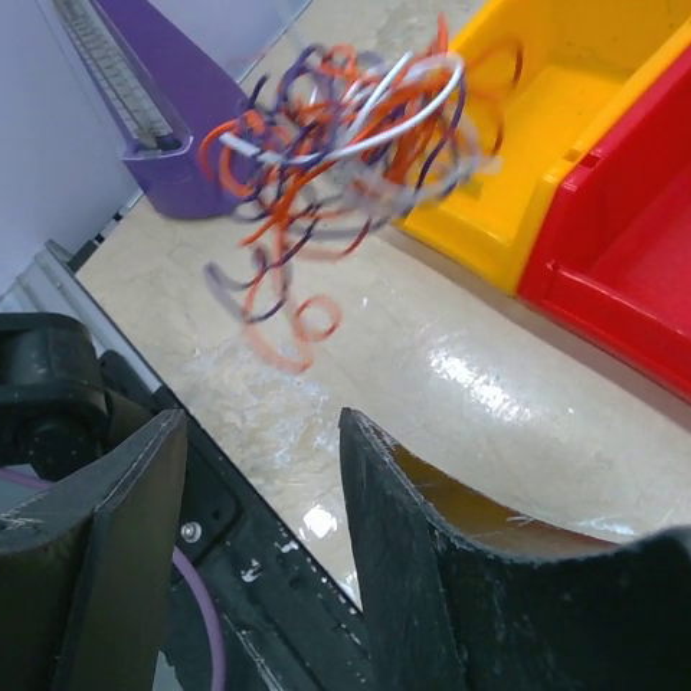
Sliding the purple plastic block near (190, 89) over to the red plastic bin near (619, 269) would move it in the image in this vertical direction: down.
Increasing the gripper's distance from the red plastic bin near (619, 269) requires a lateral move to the left.
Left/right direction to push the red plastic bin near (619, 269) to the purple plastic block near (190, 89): left.
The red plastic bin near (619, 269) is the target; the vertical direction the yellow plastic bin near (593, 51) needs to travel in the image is down.
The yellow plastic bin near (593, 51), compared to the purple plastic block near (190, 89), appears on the right side in the image.
